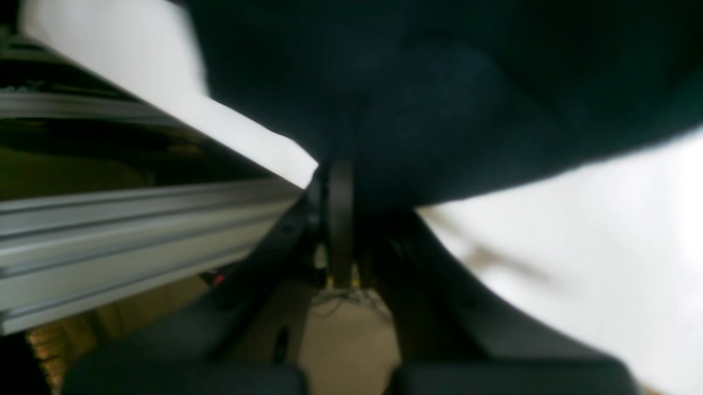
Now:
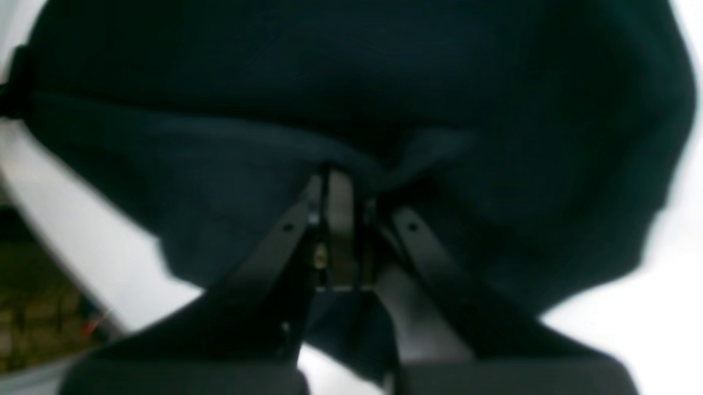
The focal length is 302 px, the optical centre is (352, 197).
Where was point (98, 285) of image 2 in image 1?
[173, 107]
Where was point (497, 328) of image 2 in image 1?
on the gripper
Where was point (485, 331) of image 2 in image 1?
on the gripper
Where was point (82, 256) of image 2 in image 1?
[152, 79]
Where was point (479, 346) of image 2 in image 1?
on the gripper
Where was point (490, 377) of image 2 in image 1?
on the gripper
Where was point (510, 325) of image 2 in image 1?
on the gripper
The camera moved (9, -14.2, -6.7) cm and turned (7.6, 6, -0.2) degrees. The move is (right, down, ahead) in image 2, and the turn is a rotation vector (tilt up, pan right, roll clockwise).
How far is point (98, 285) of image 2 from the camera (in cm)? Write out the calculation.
Match in image 1: (173, 107)
Lens distortion: small
With the camera's turn undone = (173, 107) rotated by (-7.6, -6, 0.2) degrees = (134, 144)
Shift in y = 144 - 285 = -141 px
Pixels from centre = 144 - 197 = -53 px
Depth = (focal length × move down - pixels from centre × move ahead) / shift = (302 × (-14.2) - (-53) × (-6.7)) / (-141) = (-4288.4 - 355.1) / (-141) = -4643.5 / (-141) = 32.9 cm
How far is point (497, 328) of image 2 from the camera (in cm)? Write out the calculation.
Match in image 1: it moves with the camera, so can't triangulate
Depth by eye ≈ 5.3 cm
